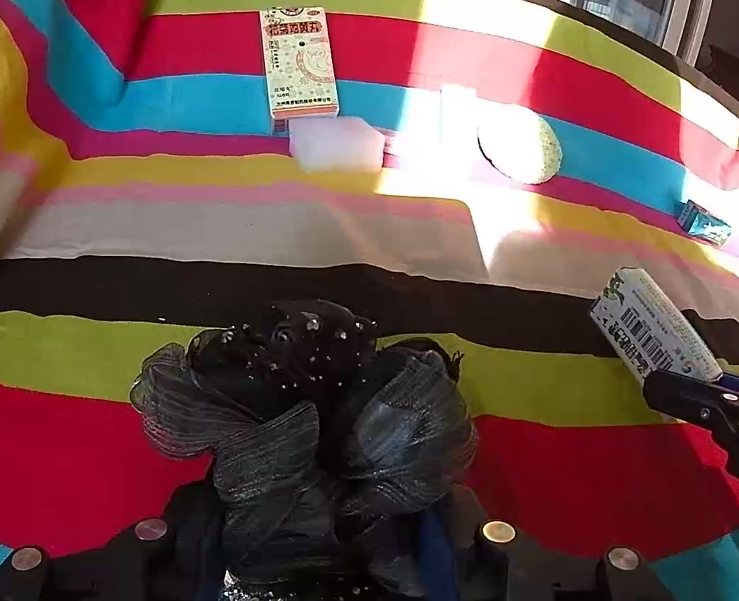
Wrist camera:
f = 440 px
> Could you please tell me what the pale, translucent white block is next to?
The pale white block is next to an upright box with red Chinese lettering.
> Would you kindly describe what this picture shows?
A robot gripper's camera view shows a brightly striped cloth with a black gauzy, bow-like accessory in front, and several small boxes, a pale block and a rounded pale object lying around in patches of sunlight.
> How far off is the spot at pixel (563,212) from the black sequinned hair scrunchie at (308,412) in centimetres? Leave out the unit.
29.3
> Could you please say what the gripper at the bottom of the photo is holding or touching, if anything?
A black gauzy, bow-like accessory with shiny beads
